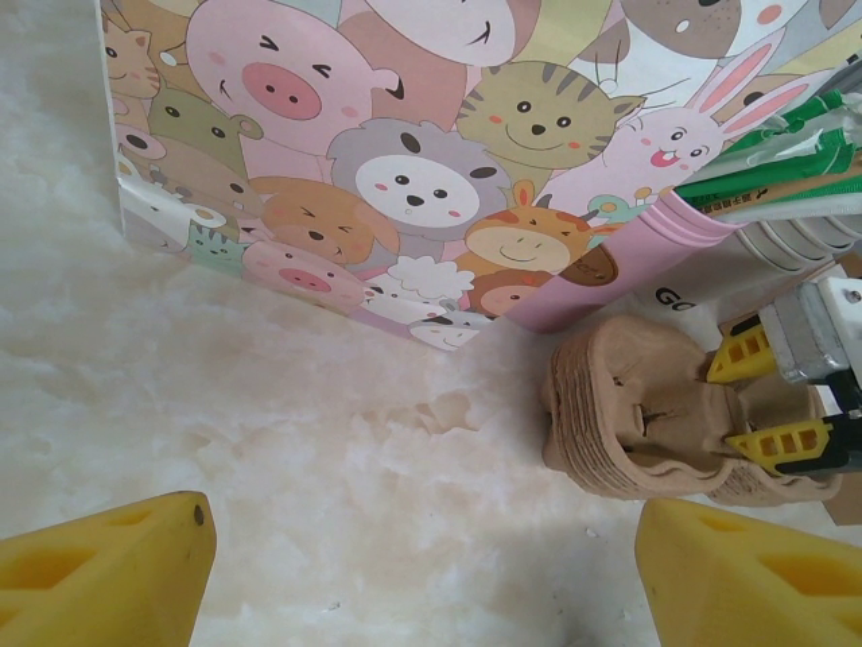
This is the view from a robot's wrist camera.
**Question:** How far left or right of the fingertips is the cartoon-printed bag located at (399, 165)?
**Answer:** About 1.0 centimeters to the left, I think.

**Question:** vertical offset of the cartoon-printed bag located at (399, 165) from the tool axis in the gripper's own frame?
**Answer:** You need 3.9 centimeters up.

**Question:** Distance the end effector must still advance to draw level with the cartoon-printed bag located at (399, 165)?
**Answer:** Roughly 13.7 centimeters.

